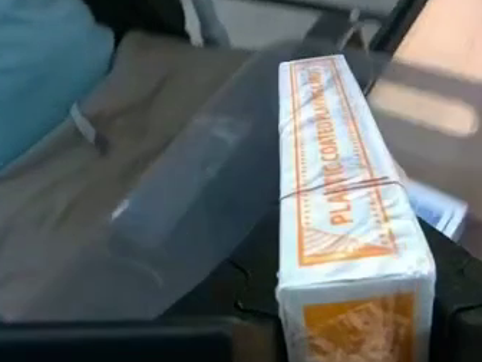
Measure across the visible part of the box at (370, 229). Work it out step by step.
Physical span ~ 2.1 cm
Endpoints: (280, 229), (419, 229)
Span in the image = 419 - 280 = 139 px
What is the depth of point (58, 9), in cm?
59.8
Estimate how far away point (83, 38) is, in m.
0.620
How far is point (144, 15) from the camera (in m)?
0.768
